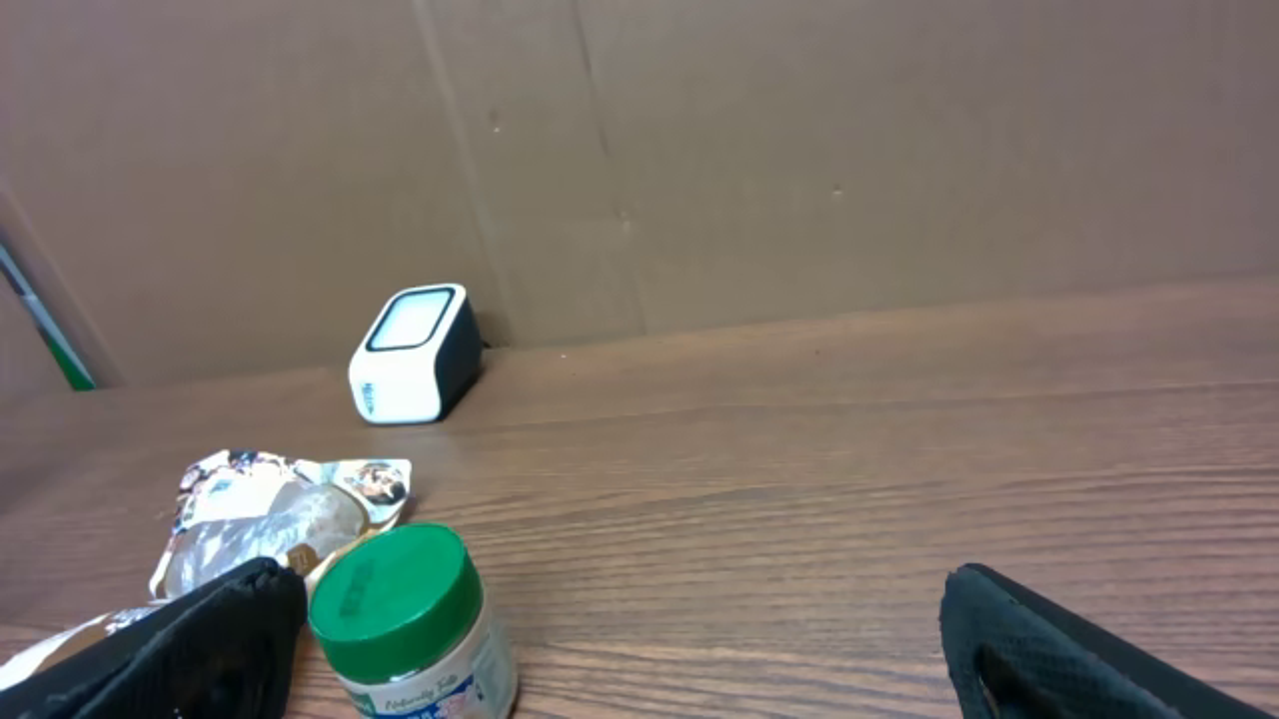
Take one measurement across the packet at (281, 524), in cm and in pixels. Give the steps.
Actual span ≈ 13.2 cm
Edge pixels: (174, 524), (392, 524)
Span in pixels = 392 - 174 = 218 px
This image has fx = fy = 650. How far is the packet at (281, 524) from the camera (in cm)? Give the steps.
Depth = focal length · actual span / span in pixels = 650 · 13.2 / 218 = 39.4 cm
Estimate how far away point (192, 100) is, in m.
0.67
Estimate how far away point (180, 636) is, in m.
0.07
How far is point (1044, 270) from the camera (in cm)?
55.0
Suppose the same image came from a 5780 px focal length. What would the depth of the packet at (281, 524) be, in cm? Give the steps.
Depth = focal length · actual span / span in pixels = 5780 · 13.2 / 218 = 350.0 cm
